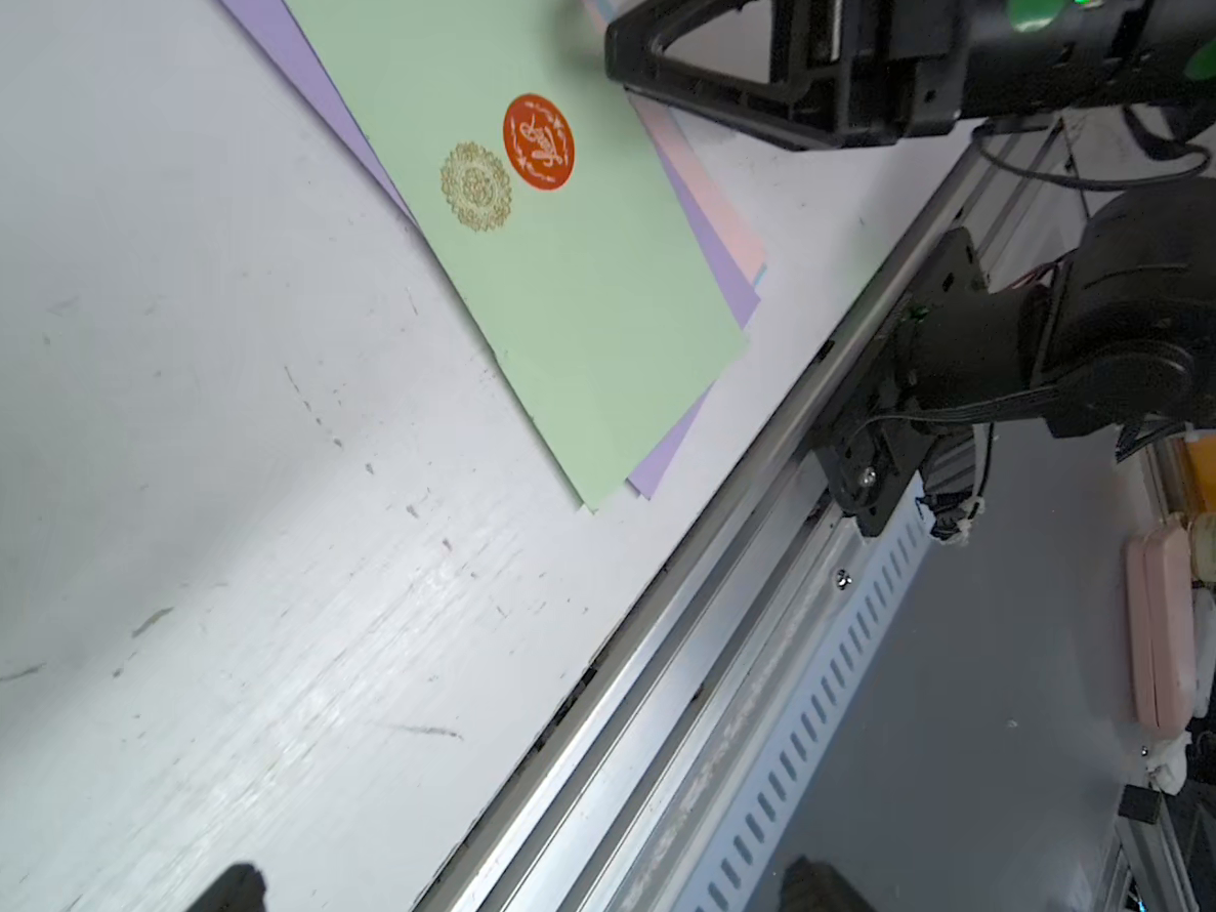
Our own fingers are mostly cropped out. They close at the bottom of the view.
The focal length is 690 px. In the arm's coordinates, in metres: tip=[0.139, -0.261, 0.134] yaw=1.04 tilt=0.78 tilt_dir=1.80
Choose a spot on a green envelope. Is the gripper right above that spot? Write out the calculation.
Green envelope: pixel (530, 253)
Spot straight below the gripper: (288, 710)
Error right in the picture: about 0.081 m
Error up in the picture: about 0.142 m
Picture right, in the arm's axes = (cos(yaw), sin(yaw)) = (cos(1.04), sin(1.04)) = (0.506, 0.862)
Picture up, in the arm's axes = (-sin(yaw), cos(yaw)) = (-0.862, 0.506)
Move = error right * picture right + error up * picture up = 0.081 * (0.506, 0.862) + 0.142 * (-0.862, 0.506) = (-0.081, 0.142) m
New position = tip + move = (0.139, -0.261) + (-0.081, 0.142) = (0.058, -0.119) m
Distance to move = sqrt((-0.081)^2 + 0.142^2) = 0.163 m
Lined up (within 0.02 m)? 0.163 >= 0.02, so no
